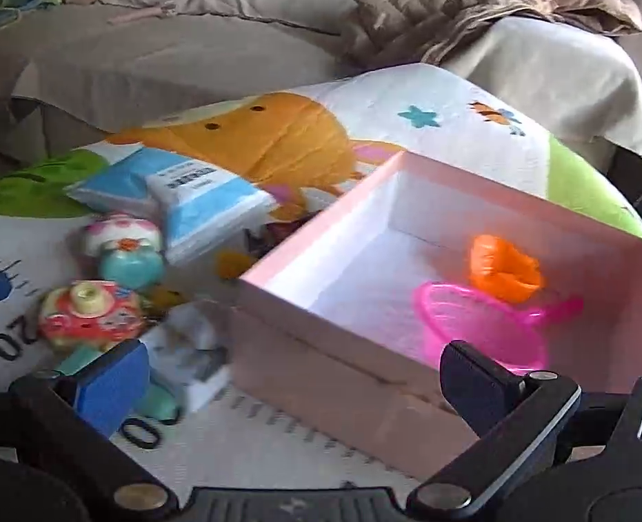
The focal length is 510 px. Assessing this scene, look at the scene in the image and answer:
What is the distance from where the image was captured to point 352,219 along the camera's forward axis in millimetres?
318

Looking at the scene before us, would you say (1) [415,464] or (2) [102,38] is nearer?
(1) [415,464]

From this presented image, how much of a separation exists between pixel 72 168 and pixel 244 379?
28.0 centimetres

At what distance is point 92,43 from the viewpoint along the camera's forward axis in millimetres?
1134

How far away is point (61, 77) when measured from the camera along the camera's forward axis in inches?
42.70

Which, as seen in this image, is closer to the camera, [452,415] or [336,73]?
[452,415]

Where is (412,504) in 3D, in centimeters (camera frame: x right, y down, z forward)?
(1.2, 3.0, 5.9)

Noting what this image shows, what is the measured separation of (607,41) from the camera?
2.530 feet

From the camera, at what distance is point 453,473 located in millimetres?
64

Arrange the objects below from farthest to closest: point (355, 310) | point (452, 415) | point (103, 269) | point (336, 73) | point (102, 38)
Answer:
1. point (102, 38)
2. point (336, 73)
3. point (355, 310)
4. point (103, 269)
5. point (452, 415)

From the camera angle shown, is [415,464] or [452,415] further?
[415,464]

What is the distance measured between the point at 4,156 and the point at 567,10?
1.493m

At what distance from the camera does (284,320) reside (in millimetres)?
217

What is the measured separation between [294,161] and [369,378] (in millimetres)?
309

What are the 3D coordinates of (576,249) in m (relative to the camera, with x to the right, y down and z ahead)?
(0.178, -0.005, 0.328)

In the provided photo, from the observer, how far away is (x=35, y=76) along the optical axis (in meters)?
1.114

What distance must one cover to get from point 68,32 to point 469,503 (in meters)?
1.514

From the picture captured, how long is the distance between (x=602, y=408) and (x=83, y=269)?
1.008ft

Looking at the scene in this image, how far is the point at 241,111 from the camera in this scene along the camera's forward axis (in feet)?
1.741

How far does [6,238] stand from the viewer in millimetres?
319

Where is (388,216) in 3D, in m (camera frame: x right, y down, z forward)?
(0.052, -0.033, 0.391)

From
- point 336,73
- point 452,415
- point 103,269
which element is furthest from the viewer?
point 336,73

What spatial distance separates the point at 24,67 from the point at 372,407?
132.1cm
